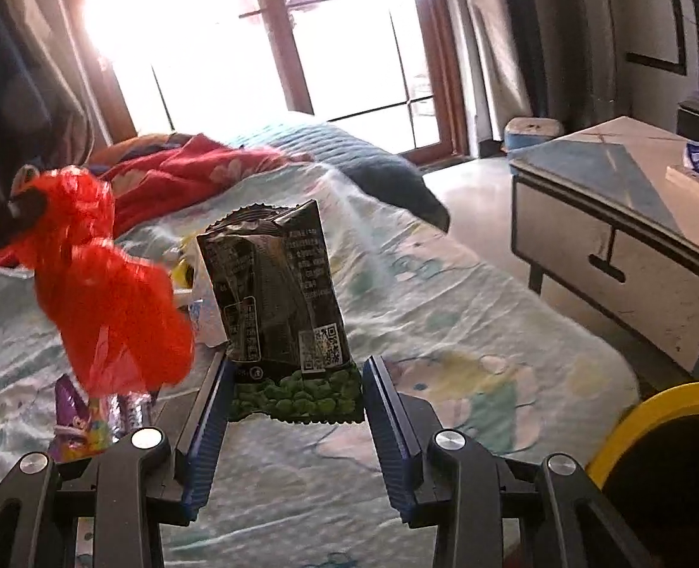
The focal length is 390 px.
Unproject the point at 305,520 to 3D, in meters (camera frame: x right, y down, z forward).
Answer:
(-0.018, 0.120, 0.169)

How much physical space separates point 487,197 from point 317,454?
1.678 m

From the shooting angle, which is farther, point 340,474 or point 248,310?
point 340,474

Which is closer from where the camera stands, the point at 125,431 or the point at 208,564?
the point at 208,564

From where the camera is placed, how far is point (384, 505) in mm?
171

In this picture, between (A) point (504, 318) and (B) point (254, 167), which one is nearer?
(A) point (504, 318)

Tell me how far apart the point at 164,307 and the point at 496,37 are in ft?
6.374

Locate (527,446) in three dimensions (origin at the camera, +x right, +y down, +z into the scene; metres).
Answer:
(0.100, 0.088, 0.184)

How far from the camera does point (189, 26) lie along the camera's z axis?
51.25 inches

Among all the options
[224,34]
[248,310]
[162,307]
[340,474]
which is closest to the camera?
[248,310]

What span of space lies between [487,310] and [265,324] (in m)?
0.199

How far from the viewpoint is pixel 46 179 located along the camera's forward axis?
15.1 cm

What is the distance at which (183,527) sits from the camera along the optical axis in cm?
17.0

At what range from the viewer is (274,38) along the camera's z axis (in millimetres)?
1443

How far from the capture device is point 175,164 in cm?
57.7

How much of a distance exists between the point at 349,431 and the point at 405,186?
704mm

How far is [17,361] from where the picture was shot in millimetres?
310

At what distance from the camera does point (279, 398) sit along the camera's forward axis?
119mm

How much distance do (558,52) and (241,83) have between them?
5.576 feet

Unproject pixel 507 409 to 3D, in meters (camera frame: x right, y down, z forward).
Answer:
(0.093, 0.072, 0.205)

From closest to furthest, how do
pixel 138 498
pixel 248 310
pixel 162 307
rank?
pixel 138 498 < pixel 248 310 < pixel 162 307

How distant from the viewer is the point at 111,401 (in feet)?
0.722

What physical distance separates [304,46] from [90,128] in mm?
1035
